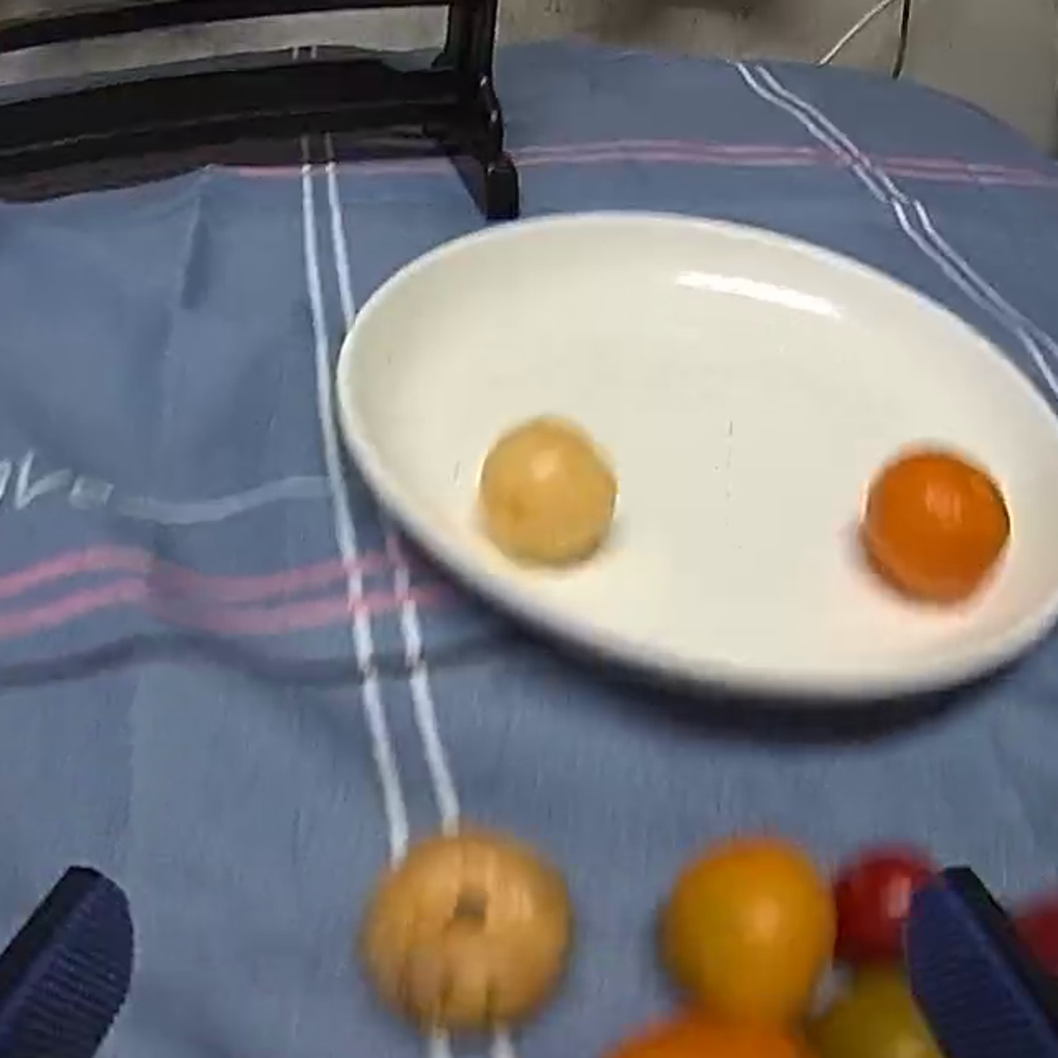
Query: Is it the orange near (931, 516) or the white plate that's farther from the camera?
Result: The white plate is further away.
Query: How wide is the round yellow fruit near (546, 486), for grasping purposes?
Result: I'd estimate 3.8 cm.
